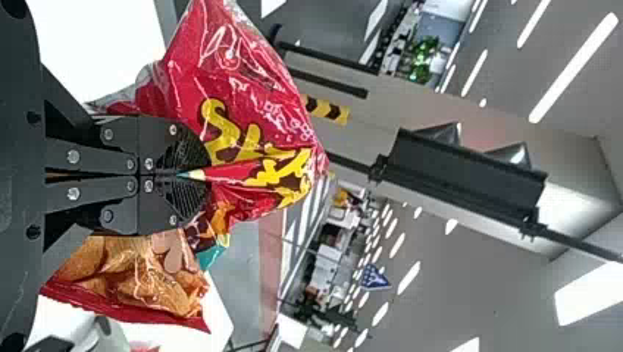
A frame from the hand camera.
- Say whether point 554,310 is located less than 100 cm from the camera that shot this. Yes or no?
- no
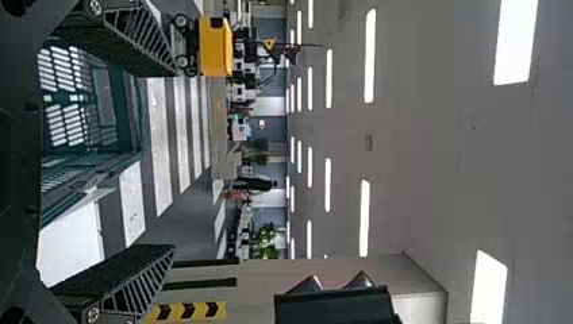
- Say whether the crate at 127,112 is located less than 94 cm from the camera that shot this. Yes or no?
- yes
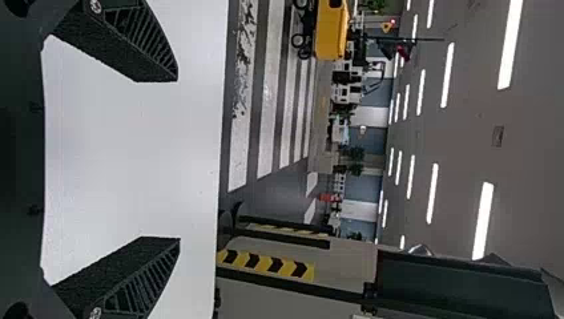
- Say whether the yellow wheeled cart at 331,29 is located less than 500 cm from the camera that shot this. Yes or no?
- yes
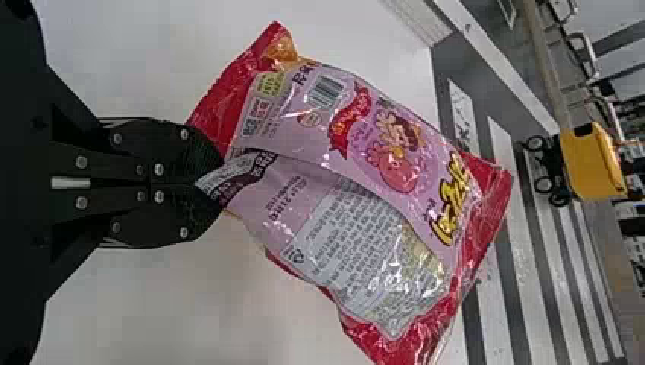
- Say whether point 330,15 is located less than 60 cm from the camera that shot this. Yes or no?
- yes
